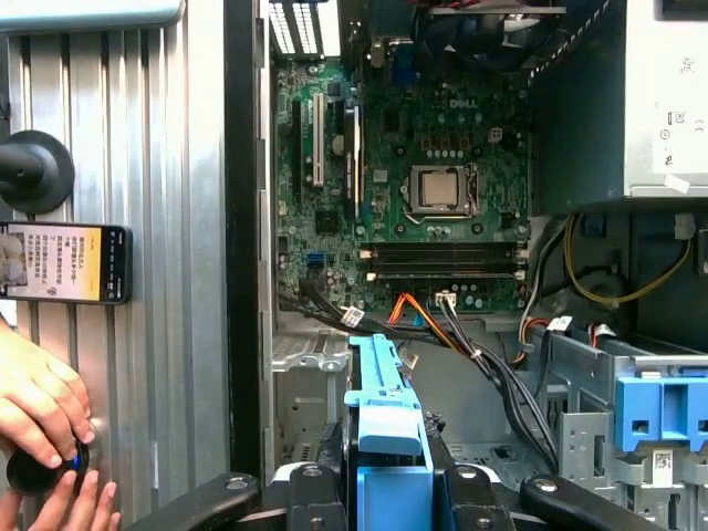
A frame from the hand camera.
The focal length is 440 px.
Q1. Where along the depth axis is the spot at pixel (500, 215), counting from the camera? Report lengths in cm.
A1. ~42.6 cm

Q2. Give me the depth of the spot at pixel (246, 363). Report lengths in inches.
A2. ~10.7 in

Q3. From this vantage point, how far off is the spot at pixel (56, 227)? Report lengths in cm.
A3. ~43.0 cm

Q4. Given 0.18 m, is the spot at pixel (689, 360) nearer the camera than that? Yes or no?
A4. No

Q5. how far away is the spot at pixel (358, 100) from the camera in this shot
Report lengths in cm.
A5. ~36.4 cm

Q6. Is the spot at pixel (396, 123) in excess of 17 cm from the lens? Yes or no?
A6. Yes

